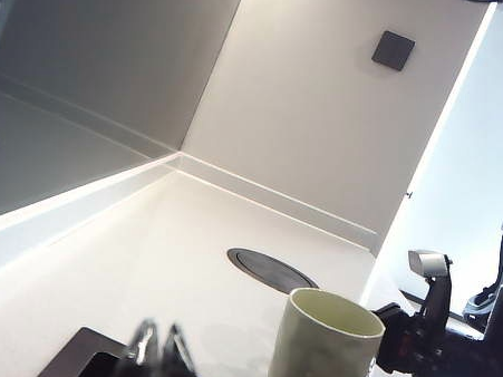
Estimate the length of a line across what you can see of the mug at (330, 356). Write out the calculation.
Actual span: about 8.5 cm
Edges: (276, 341), (370, 367)
Span in the image = sqrt((370 - 276)^2 + (367 - 341)^2) = 98 px
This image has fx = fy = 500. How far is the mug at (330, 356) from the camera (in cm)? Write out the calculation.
Distance = focal length * actual span / span in the image = 500 * 8.5 / 98 = 43.4 cm
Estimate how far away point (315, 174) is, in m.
1.38
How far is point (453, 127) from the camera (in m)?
3.92
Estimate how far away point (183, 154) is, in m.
1.42
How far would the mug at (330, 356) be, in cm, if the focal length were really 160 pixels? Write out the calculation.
Distance = focal length * actual span / span in the image = 160 * 8.5 / 98 = 13.9 cm
